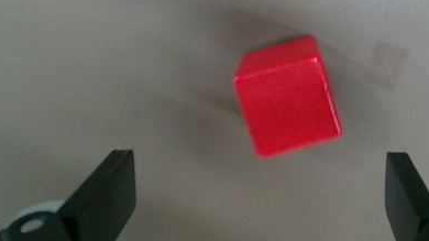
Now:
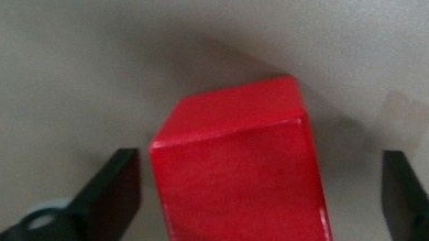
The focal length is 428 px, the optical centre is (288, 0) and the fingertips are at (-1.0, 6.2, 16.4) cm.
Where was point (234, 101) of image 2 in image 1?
[276, 50]
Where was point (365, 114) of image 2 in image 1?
[362, 57]
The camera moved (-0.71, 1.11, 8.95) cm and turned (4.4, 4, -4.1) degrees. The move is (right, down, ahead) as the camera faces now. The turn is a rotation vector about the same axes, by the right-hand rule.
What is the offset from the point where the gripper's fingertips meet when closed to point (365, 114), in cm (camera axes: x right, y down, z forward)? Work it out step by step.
In image 1: (362, 57)
Lens distortion: small
Corrected for the turn = (362, 57) rotated by (-4.4, -4, 4.1) degrees = (327, 94)
Parallax in x = 327 − 365 = -38 px
Pixels from centre = 327 − 288 = 39 px
Depth = (focal length × move right − pixels from centre × move ahead) ÷ parallax = (428 × (-0.71) − 39 × 8.95) ÷ (-38) = (-303.88 − 349.05) ÷ (-38) = -652.93 ÷ (-38) = 17.2 cm
Right of the camera = (x − centre x) × depth ÷ focal length = (365 − 288) × 17.2 ÷ 428 = 3.1 cm
Down from the camera = (y − centre y) × depth ÷ focal length = (114 − 0) × 17.2 ÷ 428 = 4.6 cm
From the fingertips = (right, down, depth) − fingertips = (3.1, 4.6, 17.2) − (-1.0, 6.2, 16.4) = (4.1, -1.6, 0.8) cm
Between the fingers? maybe
